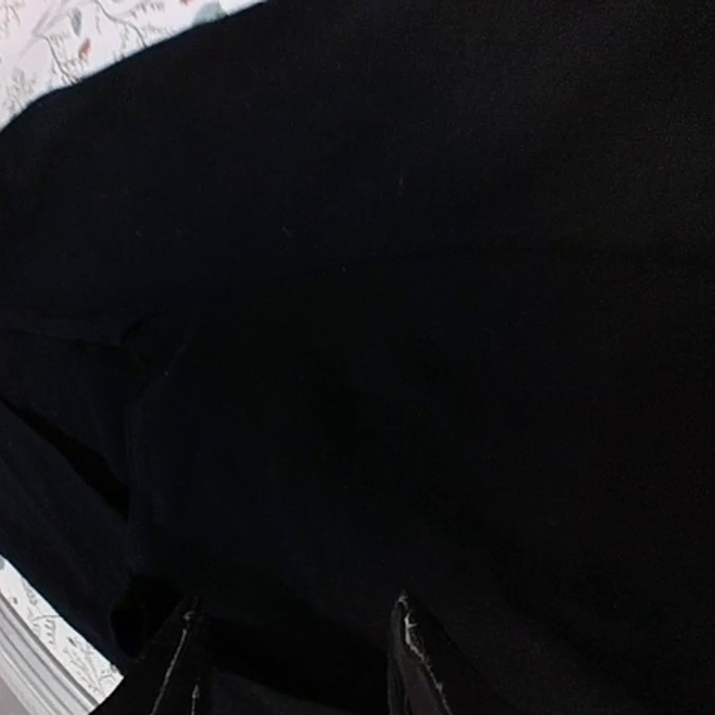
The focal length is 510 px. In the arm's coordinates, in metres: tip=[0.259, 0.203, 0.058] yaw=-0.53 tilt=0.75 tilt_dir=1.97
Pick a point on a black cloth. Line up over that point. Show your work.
Black cloth: pixel (326, 309)
Spot straight below the gripper: (375, 559)
Gap right in the image ~ -0.011 m
Gap up in the image ~ 0.063 m
Image right, in the arm's axes = (cos(yaw), sin(yaw)) = (cos(-0.53), sin(-0.53)) = (0.863, -0.506)
Image up, in the arm's axes = (-sin(yaw), cos(yaw)) = (0.506, 0.863)
Move = gap right * image right + gap up * image up = -0.011 * (0.863, -0.506) + 0.063 * (0.506, 0.863) = (0.022, 0.060) m
Target = tip + move = (0.259, 0.203) + (0.022, 0.060) = (0.281, 0.263) m
Length of the move = sqrt(0.022**2 + 0.060**2) = 0.064 m
Lined up to begin with (within 0.02 m)? 0.064 >= 0.02, so no
